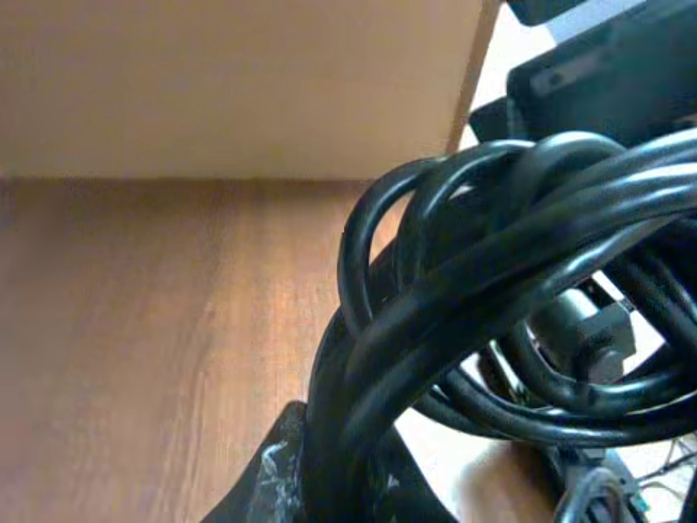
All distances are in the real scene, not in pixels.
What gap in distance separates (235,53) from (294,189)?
0.25 m

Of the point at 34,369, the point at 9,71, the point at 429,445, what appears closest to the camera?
the point at 429,445

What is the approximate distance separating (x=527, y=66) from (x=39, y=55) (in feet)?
2.62

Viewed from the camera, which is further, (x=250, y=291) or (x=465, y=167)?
(x=250, y=291)

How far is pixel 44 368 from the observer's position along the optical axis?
0.50 m

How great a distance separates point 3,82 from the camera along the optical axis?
0.75m

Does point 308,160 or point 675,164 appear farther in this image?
point 308,160

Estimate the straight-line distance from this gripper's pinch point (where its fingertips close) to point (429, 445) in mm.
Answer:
402

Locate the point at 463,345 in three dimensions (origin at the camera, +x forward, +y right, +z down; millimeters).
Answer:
(69, 17, 12)

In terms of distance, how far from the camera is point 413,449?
0.46 meters

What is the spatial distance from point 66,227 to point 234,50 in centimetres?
38.4

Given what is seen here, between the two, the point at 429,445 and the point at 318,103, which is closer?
the point at 429,445

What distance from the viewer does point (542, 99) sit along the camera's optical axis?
21.6 centimetres

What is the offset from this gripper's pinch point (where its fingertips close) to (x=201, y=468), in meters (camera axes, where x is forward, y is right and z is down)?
(0.328, -0.132, 0.154)

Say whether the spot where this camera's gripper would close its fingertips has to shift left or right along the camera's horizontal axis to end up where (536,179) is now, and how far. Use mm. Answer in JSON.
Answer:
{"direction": "right", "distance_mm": 31}

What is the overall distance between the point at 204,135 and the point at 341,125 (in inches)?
9.69

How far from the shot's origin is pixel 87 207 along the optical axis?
77.3cm

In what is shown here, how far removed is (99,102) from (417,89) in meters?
0.54

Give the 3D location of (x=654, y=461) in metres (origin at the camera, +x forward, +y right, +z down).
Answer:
(0.457, 0.298, 0.195)

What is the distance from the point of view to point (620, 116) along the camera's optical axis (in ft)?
0.65

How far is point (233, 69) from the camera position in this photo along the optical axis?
0.77 m

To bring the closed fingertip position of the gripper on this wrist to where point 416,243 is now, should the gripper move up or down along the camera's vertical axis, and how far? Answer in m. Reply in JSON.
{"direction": "up", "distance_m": 0.037}

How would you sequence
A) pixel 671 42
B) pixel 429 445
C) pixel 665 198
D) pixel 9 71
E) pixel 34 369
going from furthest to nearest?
pixel 9 71 → pixel 34 369 → pixel 429 445 → pixel 671 42 → pixel 665 198

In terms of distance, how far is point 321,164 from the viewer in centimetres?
89.4

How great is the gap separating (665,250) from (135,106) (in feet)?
2.83

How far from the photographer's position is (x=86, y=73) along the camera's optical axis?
0.75 metres

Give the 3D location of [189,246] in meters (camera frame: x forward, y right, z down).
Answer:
(0.701, -0.237, -0.023)
